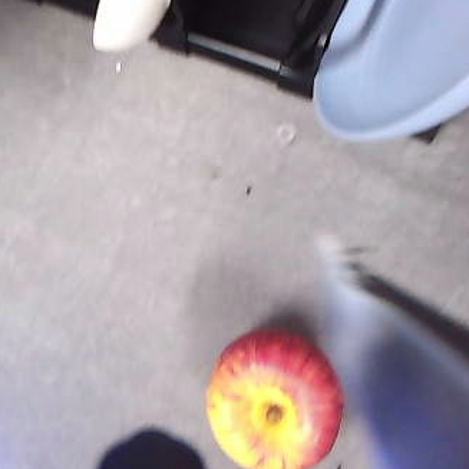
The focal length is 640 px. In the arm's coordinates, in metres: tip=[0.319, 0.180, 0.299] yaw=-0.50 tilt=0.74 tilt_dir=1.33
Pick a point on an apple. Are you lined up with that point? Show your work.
Apple: pixel (274, 403)
Spot straight below the gripper: (245, 335)
Offset right in the image ≈ 0.028 m
Offset up in the image ≈ -0.022 m
Image right, in the arm's axes = (cos(yaw), sin(yaw)) = (cos(-0.50), sin(-0.50)) = (0.878, -0.479)
Image up, in the arm's axes = (-sin(yaw), cos(yaw)) = (0.479, 0.878)
Move = offset right · image right + offset up · image up = 0.028 · (0.878, -0.479) + (-0.022) · (0.479, 0.878) = (0.014, -0.033) m
Goal = tip + move = (0.319, 0.180) + (0.014, -0.033) = (0.333, 0.147) m
Distance to move = √(0.014² + (-0.033)²) = 0.036 m
Lined up (within 0.02 m)? 0.036 ≥ 0.02, so no
